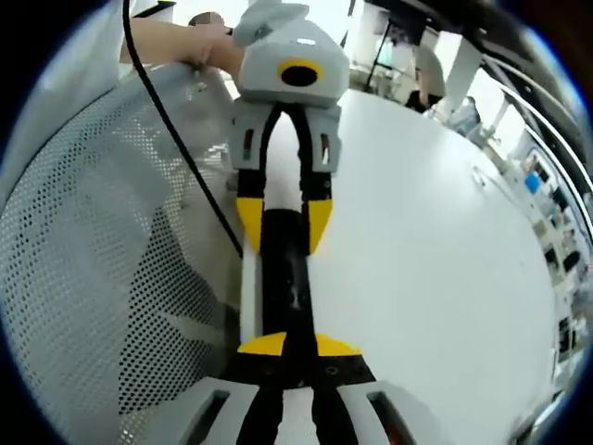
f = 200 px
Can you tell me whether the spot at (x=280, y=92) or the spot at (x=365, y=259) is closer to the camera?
spot at (x=280, y=92)
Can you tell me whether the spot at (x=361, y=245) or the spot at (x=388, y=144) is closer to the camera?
spot at (x=361, y=245)
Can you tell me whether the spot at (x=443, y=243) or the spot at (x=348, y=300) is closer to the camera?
spot at (x=348, y=300)
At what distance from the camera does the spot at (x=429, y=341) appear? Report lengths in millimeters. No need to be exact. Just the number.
142
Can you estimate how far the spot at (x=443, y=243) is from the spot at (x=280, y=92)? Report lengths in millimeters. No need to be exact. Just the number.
256
